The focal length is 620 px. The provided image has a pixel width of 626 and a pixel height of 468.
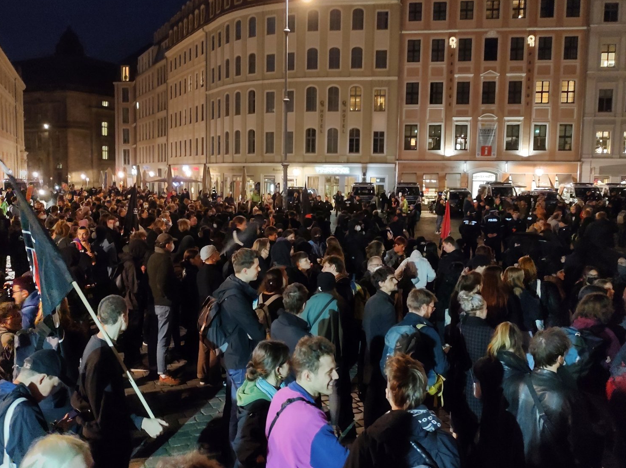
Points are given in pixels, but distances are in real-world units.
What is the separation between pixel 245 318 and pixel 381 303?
1.42m

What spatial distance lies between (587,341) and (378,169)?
42667 mm

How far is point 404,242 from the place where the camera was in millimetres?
9817

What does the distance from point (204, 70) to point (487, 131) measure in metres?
26.1

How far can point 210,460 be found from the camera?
7.76ft

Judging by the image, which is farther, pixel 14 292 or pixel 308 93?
pixel 308 93

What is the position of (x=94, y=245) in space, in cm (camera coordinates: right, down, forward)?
(-383, 19, 1072)

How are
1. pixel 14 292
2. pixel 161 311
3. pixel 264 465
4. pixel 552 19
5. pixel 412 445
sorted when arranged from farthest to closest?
1. pixel 552 19
2. pixel 161 311
3. pixel 14 292
4. pixel 264 465
5. pixel 412 445

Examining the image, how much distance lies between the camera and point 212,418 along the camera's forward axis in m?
6.74

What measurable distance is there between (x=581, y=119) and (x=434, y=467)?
48314mm

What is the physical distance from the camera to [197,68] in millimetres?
57335

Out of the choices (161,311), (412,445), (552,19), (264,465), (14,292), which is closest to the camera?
(412,445)

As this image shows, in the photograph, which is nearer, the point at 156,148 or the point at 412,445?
the point at 412,445

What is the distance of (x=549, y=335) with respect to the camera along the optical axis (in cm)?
411

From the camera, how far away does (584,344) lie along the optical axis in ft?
16.6

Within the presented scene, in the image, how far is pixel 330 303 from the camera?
5.99 meters

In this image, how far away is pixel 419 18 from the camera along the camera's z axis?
45.6 meters

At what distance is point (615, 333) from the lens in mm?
6051

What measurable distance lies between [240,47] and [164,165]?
22297 mm

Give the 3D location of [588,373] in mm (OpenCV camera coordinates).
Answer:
(2376, 1210, 5496)

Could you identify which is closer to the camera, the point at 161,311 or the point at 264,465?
the point at 264,465

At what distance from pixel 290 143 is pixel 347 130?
177 inches

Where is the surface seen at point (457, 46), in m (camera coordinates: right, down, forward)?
(10.45, -13.60, 45.68)
